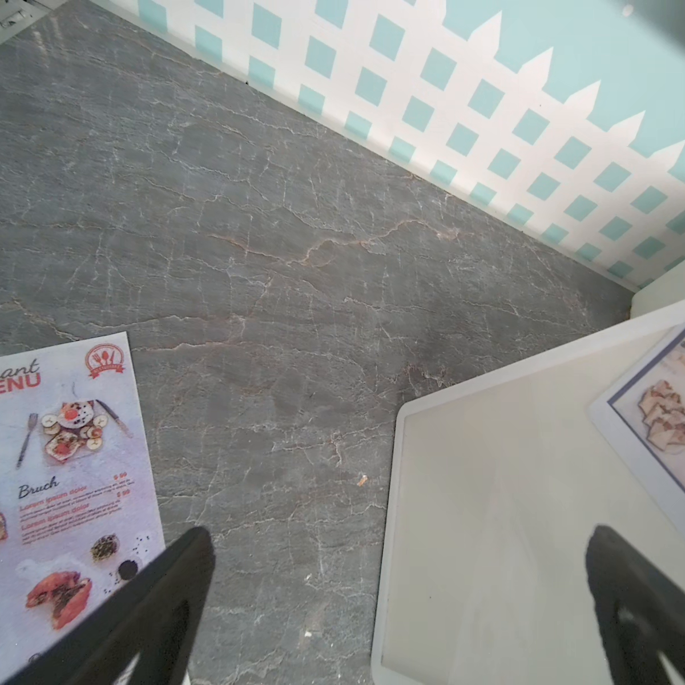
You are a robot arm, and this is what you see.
[request] Along the approach direction, how far is the pinkish Special Menu at pixel (x=0, y=510) past the fingertips?
[reply] 0.080m
[request] Is the pinkish Special Menu at pixel (x=0, y=510) on the left or right of the gripper as seen in the photo?
[reply] Left
